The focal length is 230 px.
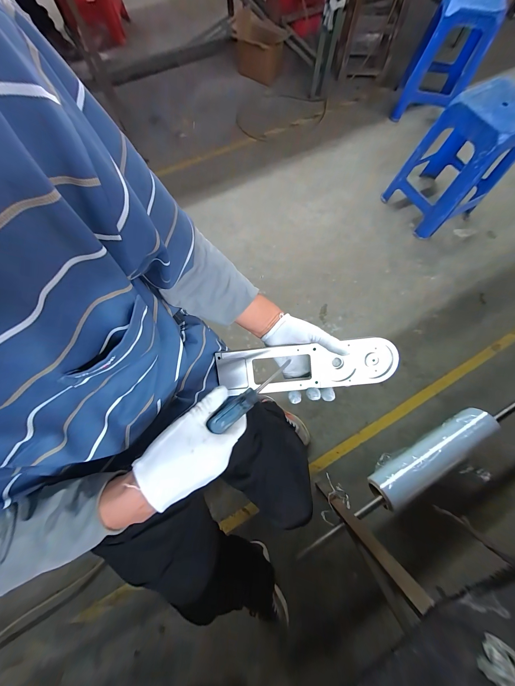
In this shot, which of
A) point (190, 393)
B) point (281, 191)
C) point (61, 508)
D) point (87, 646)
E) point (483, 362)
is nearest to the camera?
point (61, 508)

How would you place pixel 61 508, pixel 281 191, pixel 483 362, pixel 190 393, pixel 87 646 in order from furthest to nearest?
pixel 281 191 → pixel 483 362 → pixel 87 646 → pixel 190 393 → pixel 61 508

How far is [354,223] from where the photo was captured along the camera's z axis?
1172 millimetres

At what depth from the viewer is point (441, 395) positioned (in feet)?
3.050

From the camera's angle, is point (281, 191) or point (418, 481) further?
point (281, 191)

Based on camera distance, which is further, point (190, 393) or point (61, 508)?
point (190, 393)

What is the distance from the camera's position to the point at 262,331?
40.2cm

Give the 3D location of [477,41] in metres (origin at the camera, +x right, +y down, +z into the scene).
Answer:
(0.942, -1.289, 0.986)

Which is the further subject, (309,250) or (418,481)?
(309,250)

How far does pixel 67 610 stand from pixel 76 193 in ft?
4.004

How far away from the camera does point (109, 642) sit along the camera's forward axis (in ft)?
2.358

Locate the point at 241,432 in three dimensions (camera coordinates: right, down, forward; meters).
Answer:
(-0.020, 0.113, 0.290)

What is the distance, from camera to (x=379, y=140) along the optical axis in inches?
50.80

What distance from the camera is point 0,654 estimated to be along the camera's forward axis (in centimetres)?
70.4

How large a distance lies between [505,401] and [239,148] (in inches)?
68.04

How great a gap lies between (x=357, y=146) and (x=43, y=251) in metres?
1.711

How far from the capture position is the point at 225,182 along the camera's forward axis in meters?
1.276

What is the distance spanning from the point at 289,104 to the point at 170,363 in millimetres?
1825

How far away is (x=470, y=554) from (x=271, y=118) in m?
2.092

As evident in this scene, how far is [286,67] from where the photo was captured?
129.9 centimetres

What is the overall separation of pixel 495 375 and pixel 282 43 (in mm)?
1940

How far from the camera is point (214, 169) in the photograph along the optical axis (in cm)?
131.5

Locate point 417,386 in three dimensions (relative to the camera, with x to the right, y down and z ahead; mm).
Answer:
(639, 176, 923)
